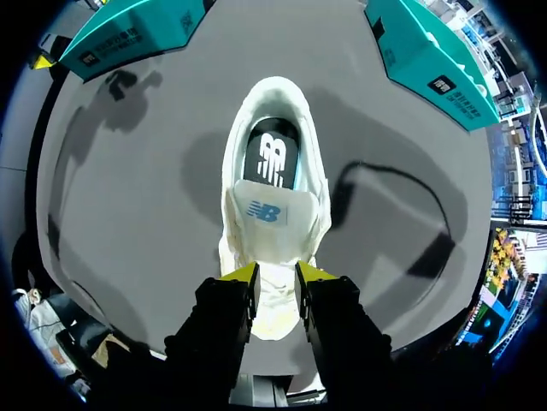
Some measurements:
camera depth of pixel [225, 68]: 23cm
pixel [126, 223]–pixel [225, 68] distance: 29cm
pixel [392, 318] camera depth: 25cm
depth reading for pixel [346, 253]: 24cm
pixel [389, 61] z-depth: 23cm
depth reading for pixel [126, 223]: 21cm
